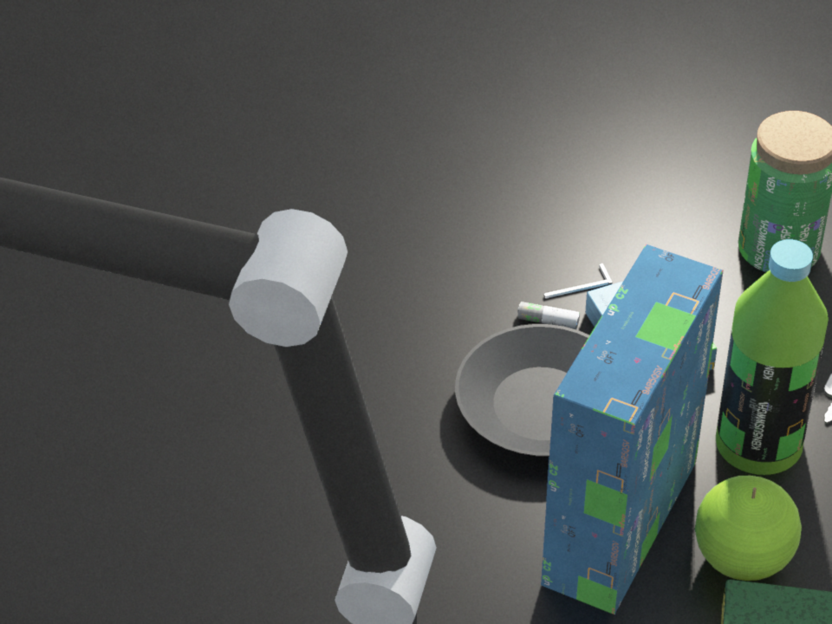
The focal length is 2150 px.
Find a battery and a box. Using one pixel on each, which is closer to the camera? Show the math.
Battery: pixel (548, 315), depth ≈ 178.1 cm
Box: pixel (628, 426), depth ≈ 143.6 cm
Comparison: 143.6 < 178.1
Answer: box
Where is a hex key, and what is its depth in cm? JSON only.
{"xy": [583, 287], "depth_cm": 181.5}
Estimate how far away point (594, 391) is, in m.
1.452
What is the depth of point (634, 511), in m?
1.528
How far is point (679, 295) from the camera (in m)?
1.514
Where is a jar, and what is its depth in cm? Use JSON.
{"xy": [787, 186], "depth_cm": 175.0}
